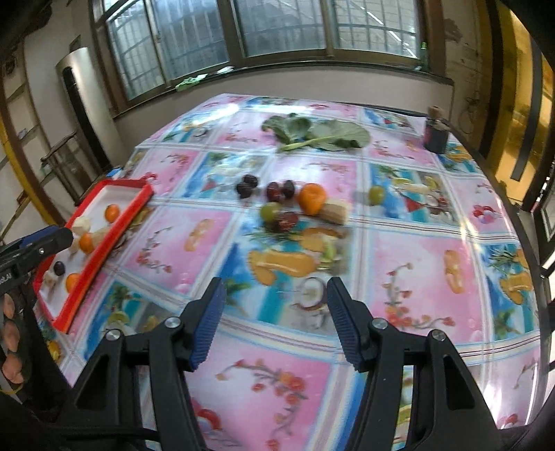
Camera-wise, the patterned tablecloth near (416, 264) or pixel (171, 140), which is closer? Tell me briefly. Going with the patterned tablecloth near (416, 264).
How much distance separates the camera from pixel (441, 126) (metres)? Roughly is fine. Tell me briefly. 0.28 meters from the camera.
Along the viewing direction, how far away is pixel (312, 110) (metres)? Roughly is fine. Tell me briefly. 0.43 meters.
Measure the straight-line distance from the patterned tablecloth near (416, 264) to pixel (121, 247). Measure in metres. Roughly is fine. Tell me briefly. Close to 0.39 meters.
How do pixel (375, 224) and pixel (121, 247) compare, which is closer to the camera? Tell me briefly. Closer: pixel (375, 224)
What is the distance between the camera and pixel (129, 230) (metres)? Roughly is fine. Tell me briefly. Pixel (129, 230) sits about 0.29 meters away.
